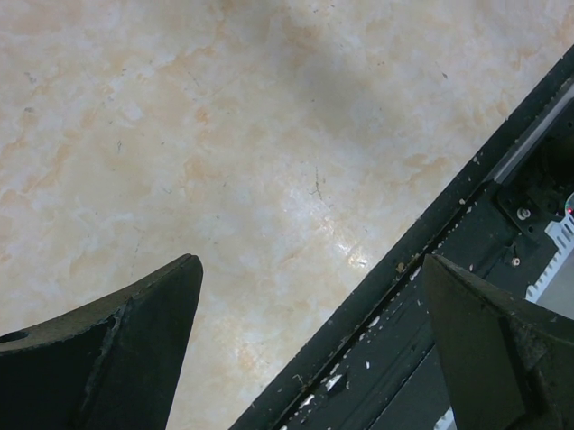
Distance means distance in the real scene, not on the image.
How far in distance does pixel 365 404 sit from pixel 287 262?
0.486ft

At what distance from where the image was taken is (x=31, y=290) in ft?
0.979

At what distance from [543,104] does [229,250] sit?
0.409 metres

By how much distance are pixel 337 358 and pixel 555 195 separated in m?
0.304

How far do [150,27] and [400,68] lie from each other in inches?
9.61

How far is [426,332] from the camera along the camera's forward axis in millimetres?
372

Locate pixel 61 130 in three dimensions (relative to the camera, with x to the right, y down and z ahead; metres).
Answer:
(-0.177, -0.067, 0.316)

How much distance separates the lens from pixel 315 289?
0.352m

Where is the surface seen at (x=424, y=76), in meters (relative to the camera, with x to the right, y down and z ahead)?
(0.148, -0.149, 0.408)

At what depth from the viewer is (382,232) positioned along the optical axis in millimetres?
375

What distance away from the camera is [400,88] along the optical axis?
0.399 meters

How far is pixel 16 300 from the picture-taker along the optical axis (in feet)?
0.970

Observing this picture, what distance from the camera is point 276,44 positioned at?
14.54 inches

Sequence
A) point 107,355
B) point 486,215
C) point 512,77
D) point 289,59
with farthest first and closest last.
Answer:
point 512,77 > point 486,215 > point 289,59 > point 107,355

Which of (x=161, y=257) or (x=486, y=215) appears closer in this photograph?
(x=161, y=257)

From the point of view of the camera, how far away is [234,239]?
339 mm

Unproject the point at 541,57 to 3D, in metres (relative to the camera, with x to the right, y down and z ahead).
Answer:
(0.313, -0.194, 0.455)

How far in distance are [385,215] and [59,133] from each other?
0.290 metres

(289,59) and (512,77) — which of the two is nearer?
(289,59)

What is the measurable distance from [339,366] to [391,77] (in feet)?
0.953

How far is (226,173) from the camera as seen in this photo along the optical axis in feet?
1.128

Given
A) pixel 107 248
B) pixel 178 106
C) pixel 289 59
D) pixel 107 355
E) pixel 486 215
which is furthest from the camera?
pixel 486 215

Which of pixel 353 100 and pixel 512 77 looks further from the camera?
pixel 512 77
